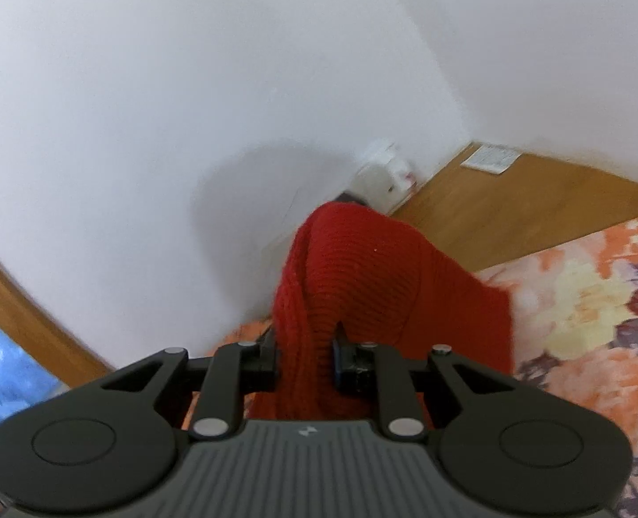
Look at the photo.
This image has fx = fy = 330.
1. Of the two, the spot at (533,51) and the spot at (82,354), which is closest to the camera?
the spot at (533,51)
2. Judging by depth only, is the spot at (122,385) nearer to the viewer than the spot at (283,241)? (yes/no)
yes
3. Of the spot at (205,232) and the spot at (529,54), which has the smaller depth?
the spot at (529,54)
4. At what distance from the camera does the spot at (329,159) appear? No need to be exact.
48 centimetres
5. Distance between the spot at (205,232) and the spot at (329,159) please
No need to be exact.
21 centimetres
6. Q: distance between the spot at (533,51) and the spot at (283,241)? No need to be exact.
46 centimetres
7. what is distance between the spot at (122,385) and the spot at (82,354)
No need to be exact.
51 centimetres
